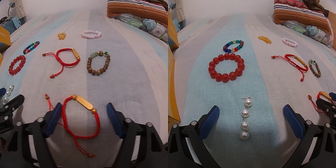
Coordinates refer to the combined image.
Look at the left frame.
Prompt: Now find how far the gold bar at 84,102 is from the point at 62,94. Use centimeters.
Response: Straight line: 3.9 cm.

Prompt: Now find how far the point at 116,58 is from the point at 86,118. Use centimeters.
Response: Straight line: 14.8 cm.

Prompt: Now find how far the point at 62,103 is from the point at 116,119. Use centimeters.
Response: Straight line: 8.0 cm.

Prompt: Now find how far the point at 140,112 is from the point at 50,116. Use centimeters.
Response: Straight line: 13.6 cm.

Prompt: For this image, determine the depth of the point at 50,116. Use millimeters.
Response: Maybe 78 mm.

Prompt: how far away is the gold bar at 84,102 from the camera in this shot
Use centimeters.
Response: Around 11.4 cm.

